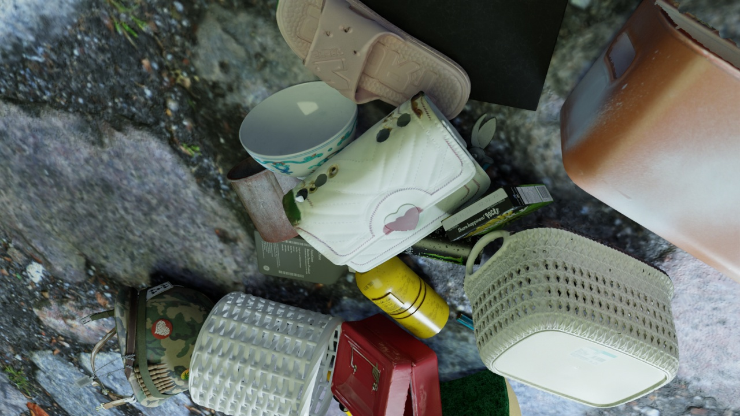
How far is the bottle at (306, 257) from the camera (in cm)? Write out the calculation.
Endpoints: (256, 252), (347, 267)
Real span ~ 13.7 cm
Span in the image = sqrt((347 - 256)**2 + (267 - 252)**2) = 92 px
Focal length ~ 530 px
Depth = focal length * real span / span in the image = 530 * 13.7 / 92 = 78.9 cm
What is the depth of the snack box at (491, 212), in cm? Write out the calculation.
Endpoints: (446, 234), (545, 185)
Real span ~ 12.9 cm
Span in the image = sqrt((545 - 446)**2 + (234 - 185)**2) = 110 px
Depth = focal length * real span / span in the image = 530 * 12.9 / 110 = 62.2 cm
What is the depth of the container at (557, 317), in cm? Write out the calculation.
Endpoints: (463, 289), (673, 289)
Real span ~ 25.3 cm
Span in the image = 673 - 463 = 210 px
Depth = focal length * real span / span in the image = 530 * 25.3 / 210 = 63.9 cm
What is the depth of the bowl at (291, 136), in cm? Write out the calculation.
Endpoints: (256, 161), (342, 95)
Real span ~ 13.2 cm
Span in the image = sqrt((342 - 256)**2 + (161 - 95)**2) = 108 px
Depth = focal length * real span / span in the image = 530 * 13.2 / 108 = 64.8 cm
